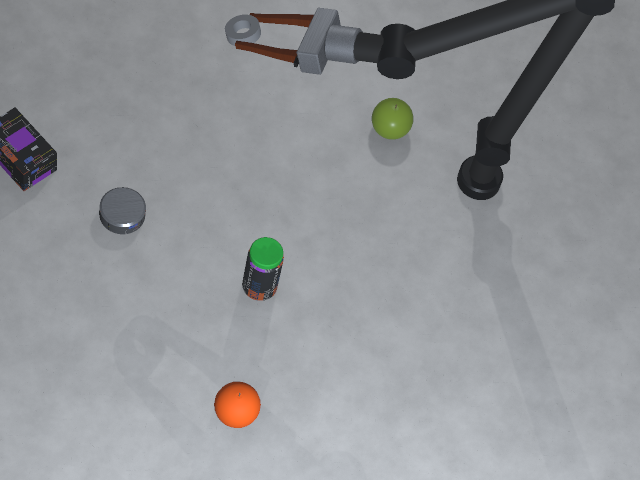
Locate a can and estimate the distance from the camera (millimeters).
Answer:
(122, 210), 3536 millimeters

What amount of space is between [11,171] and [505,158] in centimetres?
91.1

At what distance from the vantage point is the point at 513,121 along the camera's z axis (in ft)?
11.39

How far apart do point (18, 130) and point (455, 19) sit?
0.87m

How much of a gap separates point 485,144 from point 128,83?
70.6 centimetres

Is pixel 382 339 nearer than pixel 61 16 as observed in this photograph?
Yes

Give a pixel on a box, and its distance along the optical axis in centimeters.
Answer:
(24,151), 353.9 centimeters

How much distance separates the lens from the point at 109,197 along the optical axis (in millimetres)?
3546

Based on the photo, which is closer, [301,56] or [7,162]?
[301,56]

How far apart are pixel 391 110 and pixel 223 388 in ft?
2.19

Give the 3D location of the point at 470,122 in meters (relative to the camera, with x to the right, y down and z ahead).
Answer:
(0.294, -0.229, 3.770)

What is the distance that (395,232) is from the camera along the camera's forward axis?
142.76 inches

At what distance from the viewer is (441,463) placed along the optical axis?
11.171 feet

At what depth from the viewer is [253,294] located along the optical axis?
3.50 metres

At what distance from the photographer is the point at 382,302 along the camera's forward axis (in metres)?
3.55

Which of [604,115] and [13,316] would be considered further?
[604,115]

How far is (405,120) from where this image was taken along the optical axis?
367.6 centimetres

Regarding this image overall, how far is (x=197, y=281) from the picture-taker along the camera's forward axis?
3.52m

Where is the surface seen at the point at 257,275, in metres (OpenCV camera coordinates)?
(-0.111, 0.063, 3.434)
